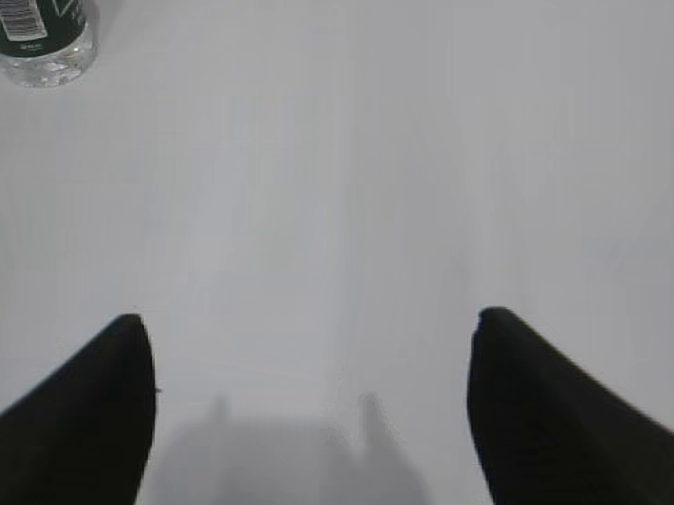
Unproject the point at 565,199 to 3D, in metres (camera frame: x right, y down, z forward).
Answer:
(0.122, -0.029, 0.362)

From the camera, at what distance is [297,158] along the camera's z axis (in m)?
0.380

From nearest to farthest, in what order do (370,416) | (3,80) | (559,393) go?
(559,393), (370,416), (3,80)

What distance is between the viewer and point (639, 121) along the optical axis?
1.311 feet

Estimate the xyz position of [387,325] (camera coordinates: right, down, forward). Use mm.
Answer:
(23, 34, 314)

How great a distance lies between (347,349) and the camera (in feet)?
1.004

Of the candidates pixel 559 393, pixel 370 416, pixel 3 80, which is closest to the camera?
pixel 559 393

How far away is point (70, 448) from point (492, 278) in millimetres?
271

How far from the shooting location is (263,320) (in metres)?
0.314

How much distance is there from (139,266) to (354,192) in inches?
4.68

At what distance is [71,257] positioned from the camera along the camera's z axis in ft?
1.098

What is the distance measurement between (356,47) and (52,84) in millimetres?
194

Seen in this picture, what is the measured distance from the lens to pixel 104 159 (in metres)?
0.377

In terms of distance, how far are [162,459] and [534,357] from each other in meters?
0.214

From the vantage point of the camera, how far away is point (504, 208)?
35.7 cm

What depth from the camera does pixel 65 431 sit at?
0.269ft

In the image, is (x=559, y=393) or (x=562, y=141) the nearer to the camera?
(x=559, y=393)

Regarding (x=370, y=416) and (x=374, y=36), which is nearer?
(x=370, y=416)

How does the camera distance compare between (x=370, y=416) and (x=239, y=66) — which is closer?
(x=370, y=416)

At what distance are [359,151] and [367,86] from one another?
0.059m

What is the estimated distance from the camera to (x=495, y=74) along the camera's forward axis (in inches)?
16.78

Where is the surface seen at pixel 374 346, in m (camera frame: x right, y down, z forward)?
(0.017, 0.043, 0.307)

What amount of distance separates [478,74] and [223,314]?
230mm
